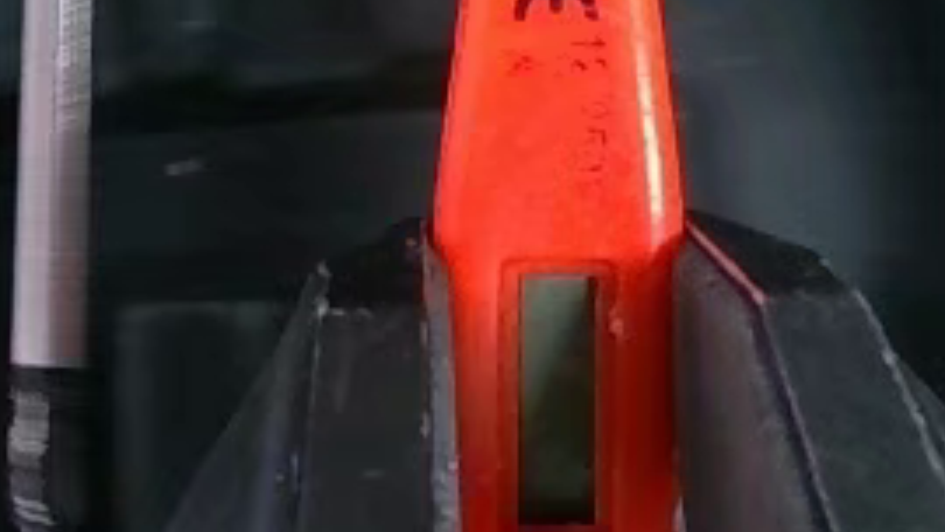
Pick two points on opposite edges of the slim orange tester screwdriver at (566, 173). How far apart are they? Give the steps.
Real size: about 1.6 cm
Endpoints: (439, 173), (680, 173)
Size in the image = 680 - 439 = 241 px
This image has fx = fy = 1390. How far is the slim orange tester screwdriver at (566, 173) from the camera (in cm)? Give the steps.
Depth = focal length * real size / size in the image = 1390 * 1.6 / 241 = 9.2 cm
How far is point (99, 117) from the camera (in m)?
0.13
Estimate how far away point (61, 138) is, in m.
0.12
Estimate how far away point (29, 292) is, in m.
0.12
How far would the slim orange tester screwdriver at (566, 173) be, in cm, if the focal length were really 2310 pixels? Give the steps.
Depth = focal length * real size / size in the image = 2310 * 1.6 / 241 = 15.3 cm
